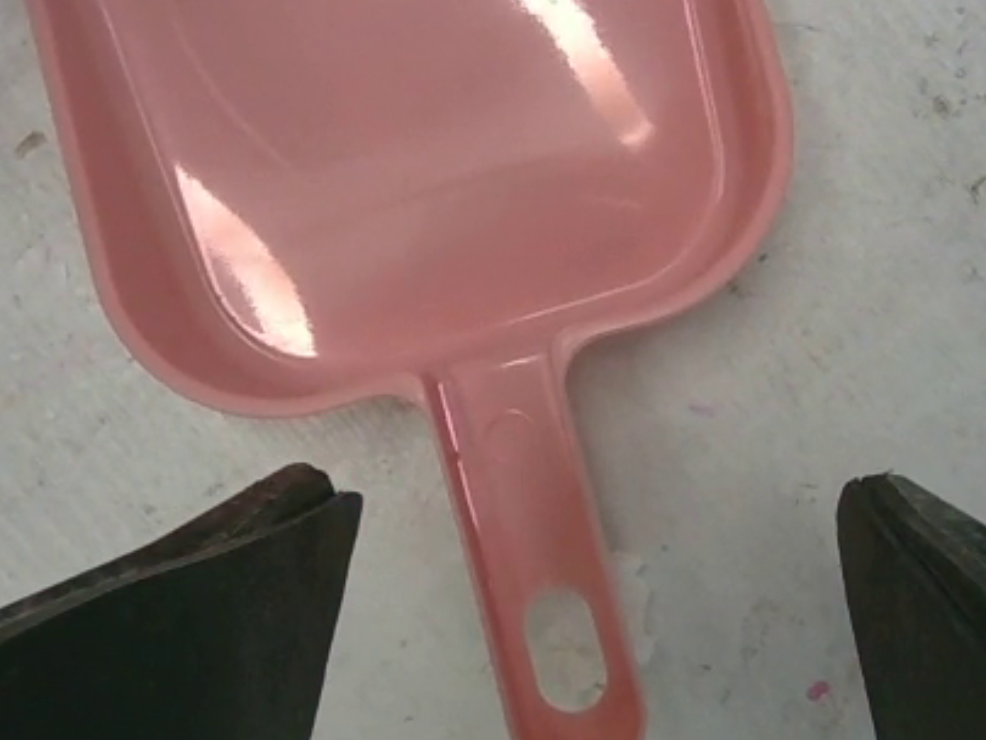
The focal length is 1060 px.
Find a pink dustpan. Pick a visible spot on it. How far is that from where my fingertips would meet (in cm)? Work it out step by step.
Where the fingertips would meet: at (588, 498), depth ≈ 14.9 cm
Pink dustpan: at (407, 42), depth ≈ 22.8 cm
Ahead = object depth - fingertip depth = 22.8 - 14.9 = 7.9 cm
Right of the fingertips ≈ -4.1 cm
Down from the fingertips ≈ -8.9 cm
Distance = √(ahead² + right² + down²) = √(7.9² + (-4.1)² + (-8.9)²) = 12.6 cm
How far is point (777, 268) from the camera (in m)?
0.232
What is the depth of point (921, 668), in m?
0.115
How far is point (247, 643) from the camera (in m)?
0.111
